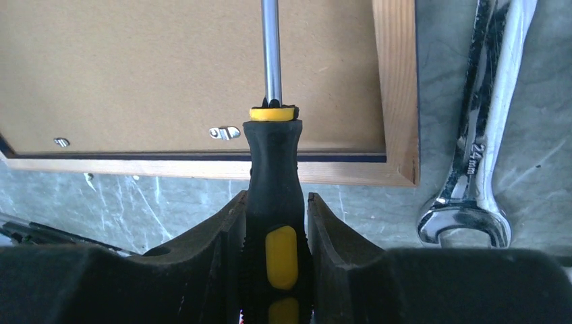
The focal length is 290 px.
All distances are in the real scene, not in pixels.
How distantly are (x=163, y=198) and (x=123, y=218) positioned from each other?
0.325 ft

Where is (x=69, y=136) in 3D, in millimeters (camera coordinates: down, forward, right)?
(-22, 268, -206)

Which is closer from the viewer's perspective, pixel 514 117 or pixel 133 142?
pixel 514 117

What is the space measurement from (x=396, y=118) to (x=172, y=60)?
0.134 m

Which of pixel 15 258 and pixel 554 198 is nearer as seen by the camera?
pixel 15 258

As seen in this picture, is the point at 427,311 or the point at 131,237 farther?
the point at 131,237

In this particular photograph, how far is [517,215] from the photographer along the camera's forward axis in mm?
154

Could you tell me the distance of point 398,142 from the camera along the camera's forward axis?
0.137 metres

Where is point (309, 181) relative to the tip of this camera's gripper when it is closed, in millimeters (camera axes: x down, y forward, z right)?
(-6, 26, 16)

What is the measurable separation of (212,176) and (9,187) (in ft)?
1.419

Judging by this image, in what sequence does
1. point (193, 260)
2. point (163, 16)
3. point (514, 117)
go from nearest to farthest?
point (193, 260) < point (514, 117) < point (163, 16)

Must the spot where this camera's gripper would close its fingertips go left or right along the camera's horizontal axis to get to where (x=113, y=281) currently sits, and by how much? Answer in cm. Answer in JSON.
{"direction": "left", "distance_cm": 1.8}

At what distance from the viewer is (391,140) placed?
138 millimetres

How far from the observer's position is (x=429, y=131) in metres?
0.149

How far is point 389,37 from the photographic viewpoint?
11.5cm

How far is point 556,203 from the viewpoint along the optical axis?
14.4 centimetres

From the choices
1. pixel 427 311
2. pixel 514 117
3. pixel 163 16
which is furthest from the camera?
pixel 163 16

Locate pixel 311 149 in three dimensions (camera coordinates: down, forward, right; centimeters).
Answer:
(-0.7, 18.2, 1.3)

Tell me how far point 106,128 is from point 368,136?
0.690 ft

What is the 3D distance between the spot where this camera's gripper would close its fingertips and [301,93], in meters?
0.059

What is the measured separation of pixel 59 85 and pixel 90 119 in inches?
1.31

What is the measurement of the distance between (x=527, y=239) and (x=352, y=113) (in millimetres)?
120

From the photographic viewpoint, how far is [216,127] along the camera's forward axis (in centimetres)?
19.4

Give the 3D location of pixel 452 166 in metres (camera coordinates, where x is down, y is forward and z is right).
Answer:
(0.003, 0.148, 0.082)

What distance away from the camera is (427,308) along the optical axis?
0.030m

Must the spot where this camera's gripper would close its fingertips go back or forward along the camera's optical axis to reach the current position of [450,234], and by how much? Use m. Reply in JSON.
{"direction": "forward", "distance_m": 0.024}

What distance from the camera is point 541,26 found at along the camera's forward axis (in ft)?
0.360
